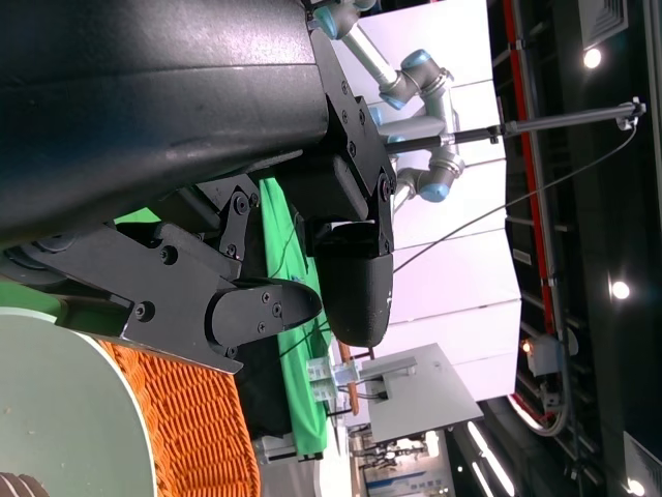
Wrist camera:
### Tell me how far into the scene the spot at [430, 324] sits, measured from the camera. In centimetres, please. A rough figure will do. Digits only.
221

### Tell me how far into the scene the dark ceiling at pixel [590, 207] sits, measured from the camera. In centimetres, please. A rough figure will do. Digits only.
307

### Tell me how far into the scene the spot at [431, 289] sits, measured from the camera. In centimetres, please. A rough figure will do. Digits only.
214

